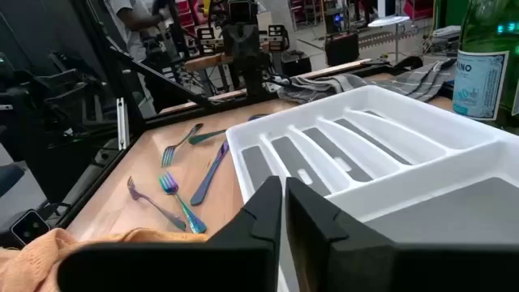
- How far left or right should I steer the arm to line up with the utensil at (168, 183)? Give it in cm. Reply in plain English.
- Around 17.3cm left.
- What move do the gripper fingers need, in their own frame, to reach the yellow towel at (29, 264)? Give it in cm. Reply in plain English.
- Move the gripper 25.8cm left, 16.0cm down and 11.9cm forward.
- what sideways move puts the gripper in line with the fork at (175, 220)? Give it in cm. Reply in plain English.
- Close to 13.1cm left.
